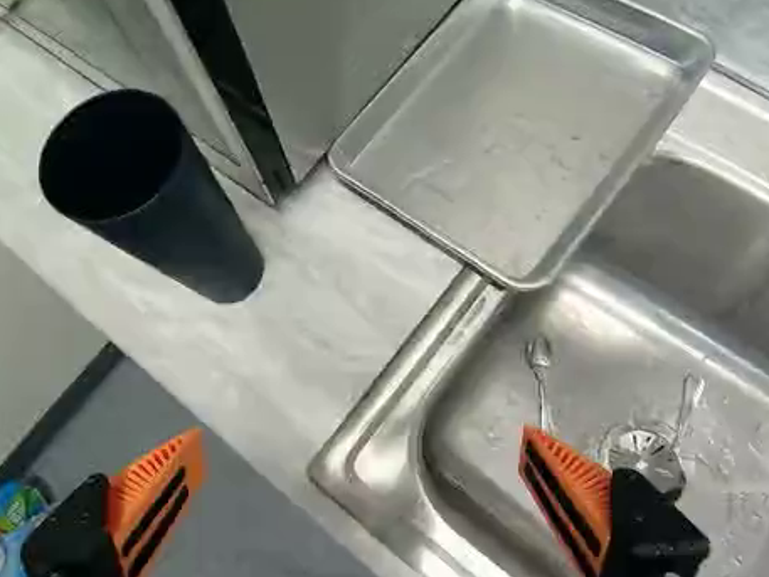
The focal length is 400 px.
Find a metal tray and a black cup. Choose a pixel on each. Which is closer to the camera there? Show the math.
Metal tray: pixel (509, 130), depth ≈ 39.4 cm
Black cup: pixel (125, 172), depth ≈ 27.5 cm
Depths: 27.5 < 39.4
Closer: black cup
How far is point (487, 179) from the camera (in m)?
0.381
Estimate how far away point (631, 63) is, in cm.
39.9
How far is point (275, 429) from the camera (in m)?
0.350
